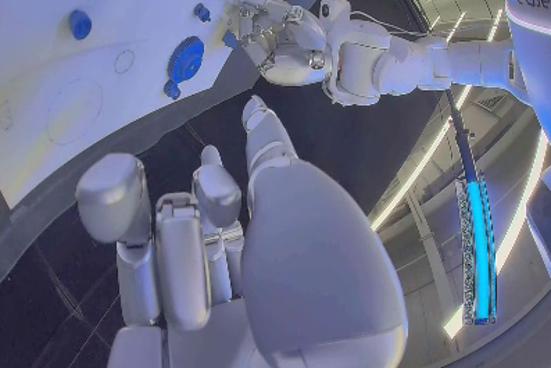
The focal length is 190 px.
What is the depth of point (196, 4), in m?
0.169
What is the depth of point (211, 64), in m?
0.322
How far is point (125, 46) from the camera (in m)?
0.127
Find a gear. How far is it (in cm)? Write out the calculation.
Location: (185, 61)
Endpoints: (175, 82), (197, 37)
Apparent size = √((197 - 175)² + (82 - 37)²) = 50 px
Real size ≈ 5.8 cm
Depth = focal length · real size / apparent size = 190 · 5.8 / 50 = 22.0 cm
